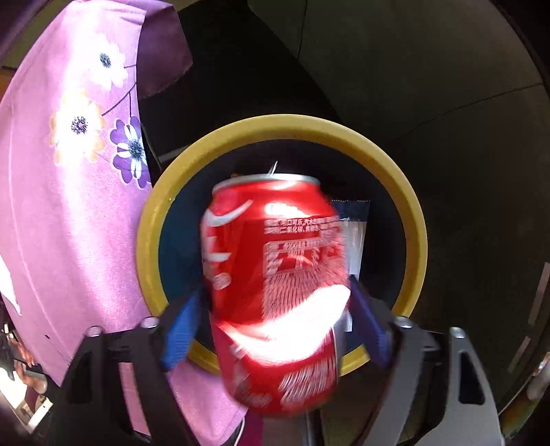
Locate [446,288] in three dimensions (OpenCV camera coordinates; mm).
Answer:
(496, 177, 435)

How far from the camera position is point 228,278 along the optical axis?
0.294 feet

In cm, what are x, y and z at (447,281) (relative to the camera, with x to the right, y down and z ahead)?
(48.1, 15.2, 42.5)

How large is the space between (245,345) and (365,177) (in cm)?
12.4

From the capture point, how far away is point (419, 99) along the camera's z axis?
0.246 metres

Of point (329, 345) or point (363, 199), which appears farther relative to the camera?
point (363, 199)

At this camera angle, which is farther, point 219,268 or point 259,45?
point 259,45

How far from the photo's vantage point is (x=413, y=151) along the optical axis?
354 millimetres

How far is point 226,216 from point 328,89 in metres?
0.641

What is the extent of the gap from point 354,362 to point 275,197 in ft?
0.506

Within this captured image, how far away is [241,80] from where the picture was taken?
576mm

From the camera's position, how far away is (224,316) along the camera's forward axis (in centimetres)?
8.9

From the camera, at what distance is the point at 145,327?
2.68 inches

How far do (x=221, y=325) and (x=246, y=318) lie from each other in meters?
0.015

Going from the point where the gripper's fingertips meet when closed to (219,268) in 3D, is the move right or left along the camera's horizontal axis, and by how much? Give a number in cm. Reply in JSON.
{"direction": "left", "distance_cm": 2.5}

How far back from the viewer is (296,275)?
0.088 metres

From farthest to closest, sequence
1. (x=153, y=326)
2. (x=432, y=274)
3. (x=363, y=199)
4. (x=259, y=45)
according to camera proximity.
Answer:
(x=259, y=45)
(x=432, y=274)
(x=363, y=199)
(x=153, y=326)

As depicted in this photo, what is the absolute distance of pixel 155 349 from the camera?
62 mm

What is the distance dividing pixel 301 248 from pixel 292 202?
2.0 centimetres

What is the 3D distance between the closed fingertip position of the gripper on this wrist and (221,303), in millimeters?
46

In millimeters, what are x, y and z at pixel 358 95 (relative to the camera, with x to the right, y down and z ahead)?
(212, -325, 423)

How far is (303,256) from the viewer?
89 millimetres

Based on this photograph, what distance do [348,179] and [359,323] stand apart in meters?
0.096

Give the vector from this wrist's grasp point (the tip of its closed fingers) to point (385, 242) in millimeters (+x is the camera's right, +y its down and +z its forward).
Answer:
(86, -24, 19)

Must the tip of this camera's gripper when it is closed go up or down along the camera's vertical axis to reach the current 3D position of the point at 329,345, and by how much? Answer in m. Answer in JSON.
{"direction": "down", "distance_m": 0.019}

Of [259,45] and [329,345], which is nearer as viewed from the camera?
[329,345]

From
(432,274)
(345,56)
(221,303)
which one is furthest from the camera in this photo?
(432,274)
